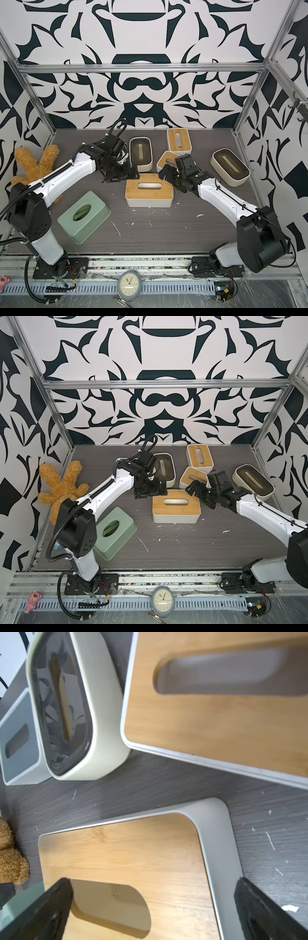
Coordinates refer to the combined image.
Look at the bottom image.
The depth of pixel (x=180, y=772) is 20.3 cm.
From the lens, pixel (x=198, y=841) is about 9.6 cm away.
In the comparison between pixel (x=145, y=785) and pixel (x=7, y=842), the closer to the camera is pixel (x=145, y=785).
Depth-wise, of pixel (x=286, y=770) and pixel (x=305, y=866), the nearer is pixel (x=286, y=770).
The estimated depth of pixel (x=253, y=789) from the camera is 16.1 cm.
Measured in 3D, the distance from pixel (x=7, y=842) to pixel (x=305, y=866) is 63.7 cm.
